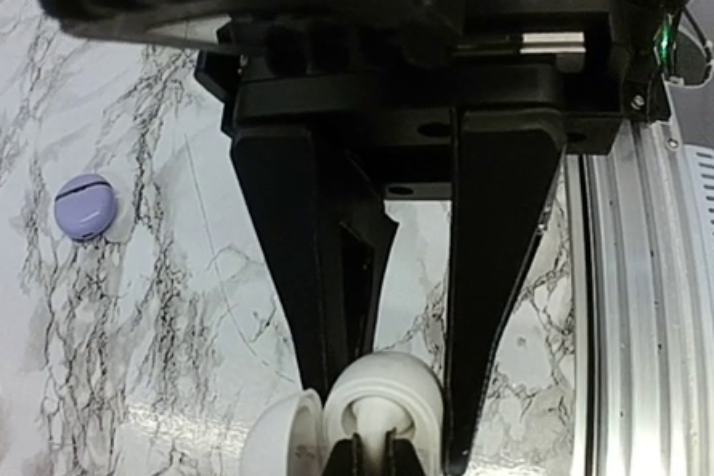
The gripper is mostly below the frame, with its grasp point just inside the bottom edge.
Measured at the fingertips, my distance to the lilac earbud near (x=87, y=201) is 334 millimeters.
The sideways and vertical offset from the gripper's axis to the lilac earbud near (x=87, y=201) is 204 millimeters left and 74 millimeters down.
